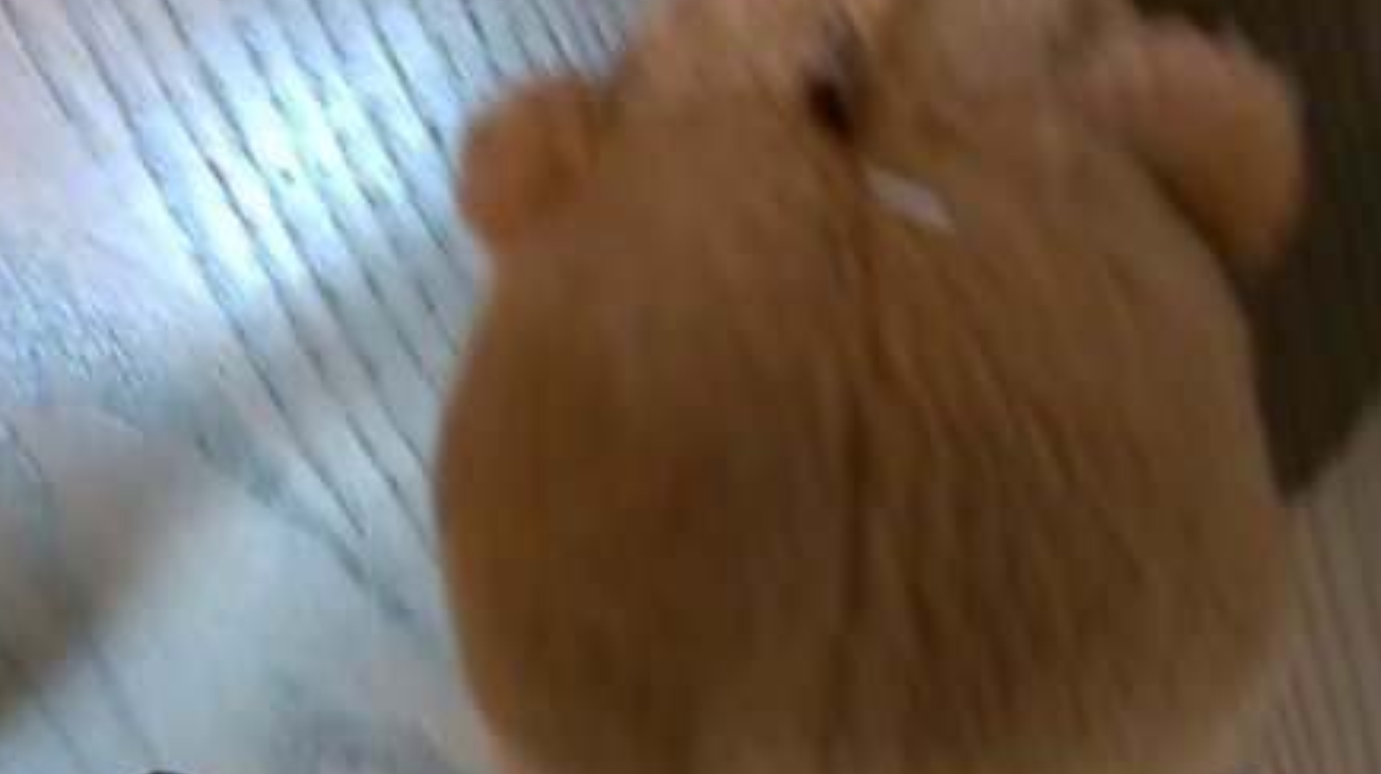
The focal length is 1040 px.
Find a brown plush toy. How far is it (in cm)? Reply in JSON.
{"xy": [861, 512], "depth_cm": 7.2}
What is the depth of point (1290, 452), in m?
0.147
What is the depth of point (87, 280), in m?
0.157
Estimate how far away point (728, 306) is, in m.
0.074
